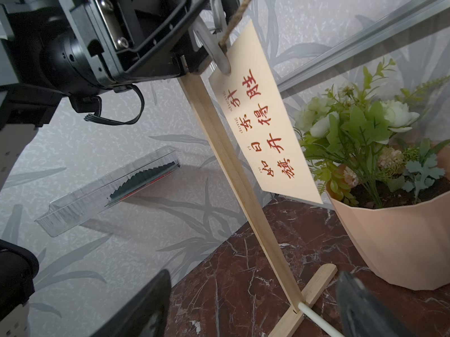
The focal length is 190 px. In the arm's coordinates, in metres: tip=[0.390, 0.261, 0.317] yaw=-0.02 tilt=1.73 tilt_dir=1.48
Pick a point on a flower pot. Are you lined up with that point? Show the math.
Flower pot: pixel (411, 241)
Going straight down, the gripper lands: below the picture
Gap right in the picture: about 0.162 m
Gap up in the picture: about 0.156 m
Picture right, in the arm's axes = (cos(yaw), sin(yaw)) = (cos(-0.02), sin(-0.02)) = (1.000, -0.020)
Picture up, in the arm's axes = (-sin(yaw), cos(yaw)) = (0.020, 1.000)
Move = gap right * picture right + gap up * picture up = 0.162 * (1.000, -0.020) + 0.156 * (0.020, 1.000) = (0.165, 0.153) m
New position = tip + move = (0.390, 0.261) + (0.165, 0.153) = (0.555, 0.414) m
Distance to move = sqrt(0.165^2 + 0.153^2) = 0.225 m
Lined up (within 0.02 m)? 0.225 >= 0.02, so no
